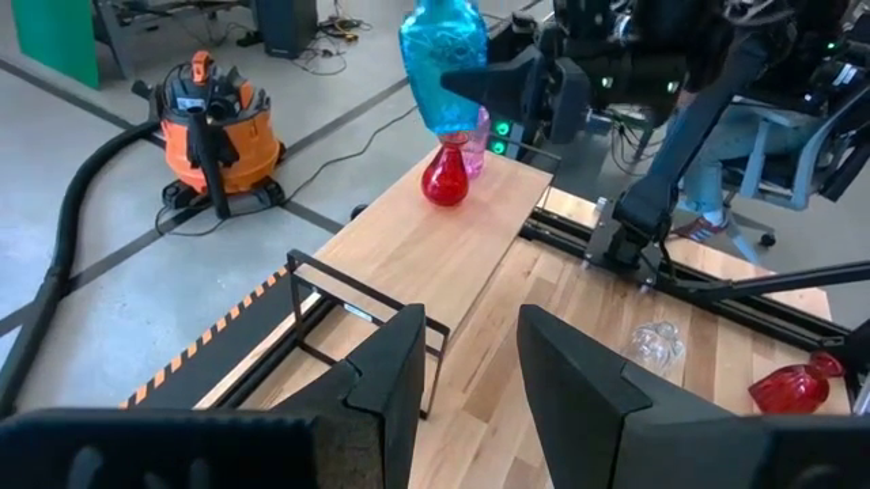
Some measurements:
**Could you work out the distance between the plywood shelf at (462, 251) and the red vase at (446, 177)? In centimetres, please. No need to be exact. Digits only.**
11

